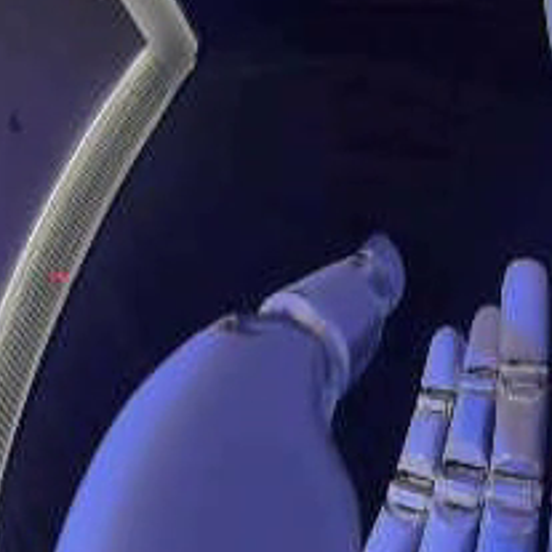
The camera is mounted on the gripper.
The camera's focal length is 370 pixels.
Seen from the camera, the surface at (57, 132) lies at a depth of one hundred forty-eight centimetres.
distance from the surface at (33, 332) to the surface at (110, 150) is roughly seventy-four centimetres
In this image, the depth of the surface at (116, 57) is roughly one hundred seventy-five centimetres.
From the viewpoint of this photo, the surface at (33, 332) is one hundred twenty-three centimetres away.
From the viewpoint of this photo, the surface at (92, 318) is one hundred fifteen centimetres away.
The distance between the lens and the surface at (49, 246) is one hundred thirty-five centimetres.
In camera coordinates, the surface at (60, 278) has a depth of one hundred thirty-five centimetres.
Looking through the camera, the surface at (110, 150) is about one hundred sixty-three centimetres away.
